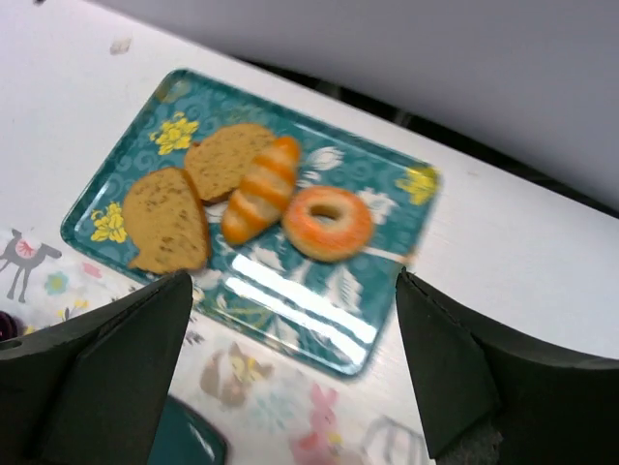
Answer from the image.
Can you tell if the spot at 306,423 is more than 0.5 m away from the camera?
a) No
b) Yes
a
